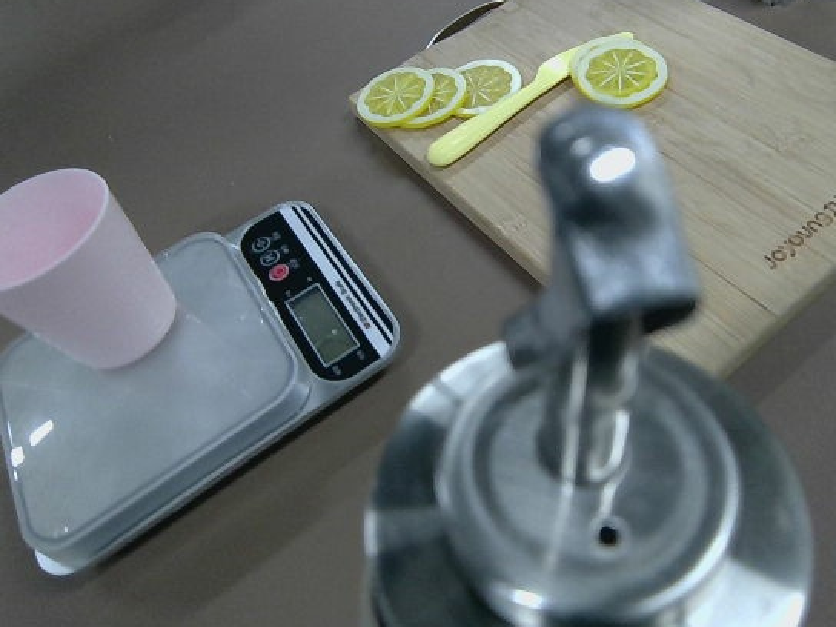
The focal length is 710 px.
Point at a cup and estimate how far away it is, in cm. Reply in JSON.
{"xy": [83, 285], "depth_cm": 32.0}
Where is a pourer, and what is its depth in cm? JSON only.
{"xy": [575, 480], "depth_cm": 14.0}
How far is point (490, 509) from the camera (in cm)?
13.9
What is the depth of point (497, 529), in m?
0.136
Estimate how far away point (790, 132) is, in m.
0.419
